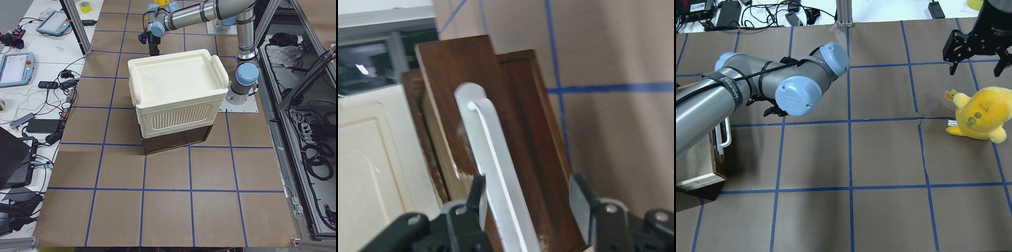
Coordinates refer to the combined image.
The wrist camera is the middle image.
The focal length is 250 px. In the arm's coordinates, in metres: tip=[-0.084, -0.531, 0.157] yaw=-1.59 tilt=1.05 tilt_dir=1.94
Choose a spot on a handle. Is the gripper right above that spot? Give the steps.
Handle: at (495, 172)
Going straight down, the gripper lands at: (670, 118)
Error right in the picture ≈ -0.063 m
Error up in the picture ≈ -0.041 m
Picture right, in the arm's axes = (cos(yaw), sin(yaw)) = (cos(-1.59), sin(-1.59)) = (-0.019, -1.000)
Picture up, in the arm's axes = (-sin(yaw), cos(yaw)) = (1.000, -0.019)
Move = error right × picture right + error up × picture up = -0.063 × (-0.019, -1.000) + (-0.041) × (1.000, -0.019) = (-0.040, 0.064) m
Target = tip + move = (-0.084, -0.531) + (-0.040, 0.064) = (-0.124, -0.467) m
Distance to move = √((-0.040)² + 0.064²) = 0.075 m
Lined up (within 0.02 m)? 0.075 ≥ 0.02, so no
